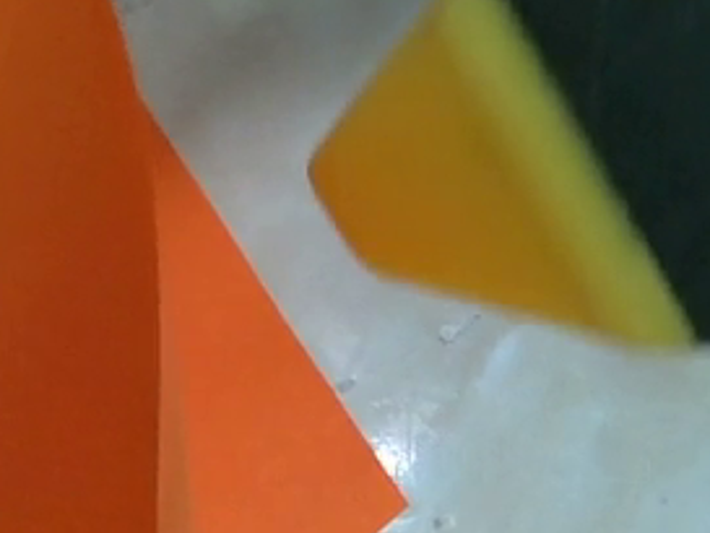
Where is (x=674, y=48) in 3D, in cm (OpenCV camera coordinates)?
(2.0, -1.4, 7.1)

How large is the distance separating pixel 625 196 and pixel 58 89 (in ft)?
0.34

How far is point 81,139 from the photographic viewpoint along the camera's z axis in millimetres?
153

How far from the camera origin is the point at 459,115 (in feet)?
0.25

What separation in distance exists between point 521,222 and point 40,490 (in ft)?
0.31

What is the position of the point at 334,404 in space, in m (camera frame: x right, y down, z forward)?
(-0.004, 0.022, 0.169)

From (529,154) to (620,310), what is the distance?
1.3cm

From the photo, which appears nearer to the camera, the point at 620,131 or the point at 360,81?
the point at 620,131

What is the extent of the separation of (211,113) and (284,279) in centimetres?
2.9

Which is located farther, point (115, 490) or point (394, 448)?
point (394, 448)

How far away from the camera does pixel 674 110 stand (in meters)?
0.07

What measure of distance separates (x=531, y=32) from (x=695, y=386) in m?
0.15

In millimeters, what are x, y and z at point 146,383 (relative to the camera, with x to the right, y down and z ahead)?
(-32, 18, 154)

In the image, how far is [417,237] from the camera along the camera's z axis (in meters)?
0.09

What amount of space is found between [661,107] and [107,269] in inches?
3.90

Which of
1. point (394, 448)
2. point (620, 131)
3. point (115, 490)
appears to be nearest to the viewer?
point (620, 131)

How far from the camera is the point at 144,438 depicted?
0.15m

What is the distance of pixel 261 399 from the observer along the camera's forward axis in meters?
0.16

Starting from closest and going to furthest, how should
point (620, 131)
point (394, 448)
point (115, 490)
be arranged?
1. point (620, 131)
2. point (115, 490)
3. point (394, 448)

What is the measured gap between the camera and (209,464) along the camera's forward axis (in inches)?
6.16

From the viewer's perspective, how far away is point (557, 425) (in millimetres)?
190

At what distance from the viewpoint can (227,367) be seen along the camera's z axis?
16.0cm

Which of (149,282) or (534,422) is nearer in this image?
(149,282)
